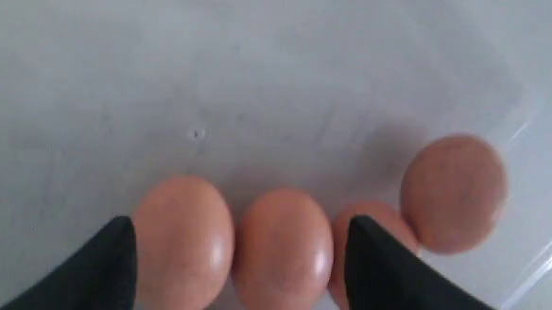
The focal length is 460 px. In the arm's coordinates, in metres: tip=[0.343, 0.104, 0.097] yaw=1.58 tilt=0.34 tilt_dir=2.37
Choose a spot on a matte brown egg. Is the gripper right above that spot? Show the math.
Matte brown egg: at (380, 212)
Where the gripper would land: (214, 200)
Offset right in the picture: about 0.081 m
Offset up in the picture: about -0.017 m
Picture right, in the arm's axes = (cos(yaw), sin(yaw)) = (cos(1.58), sin(1.58)) = (-0.009, 1.000)
Picture up, in the arm's axes = (-sin(yaw), cos(yaw)) = (-1.000, -0.009)
Move = offset right * picture right + offset up * picture up = 0.081 * (-0.009, 1.000) + (-0.017) * (-1.000, -0.009) = (0.016, 0.081) m
Goal = tip + move = (0.343, 0.104) + (0.016, 0.081) = (0.359, 0.185) m
Distance to move = sqrt(0.016^2 + 0.081^2) = 0.083 m
Lined up (within 0.02 m)? 0.083 >= 0.02, so no
